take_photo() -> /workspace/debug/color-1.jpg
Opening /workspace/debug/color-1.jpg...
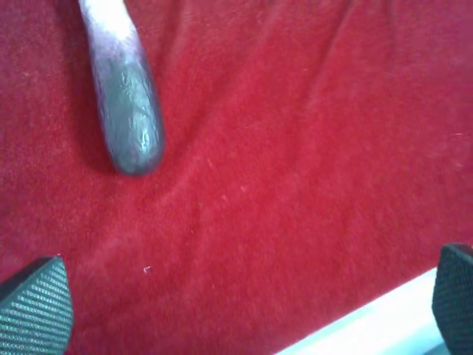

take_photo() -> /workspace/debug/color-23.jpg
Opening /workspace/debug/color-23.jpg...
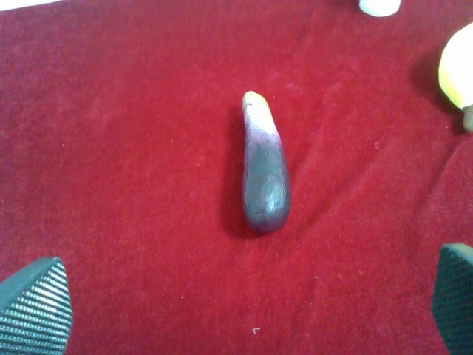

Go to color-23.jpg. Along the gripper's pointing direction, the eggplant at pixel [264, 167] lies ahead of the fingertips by 261 millimetres.
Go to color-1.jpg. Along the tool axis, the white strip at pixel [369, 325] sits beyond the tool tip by 204 millimetres.
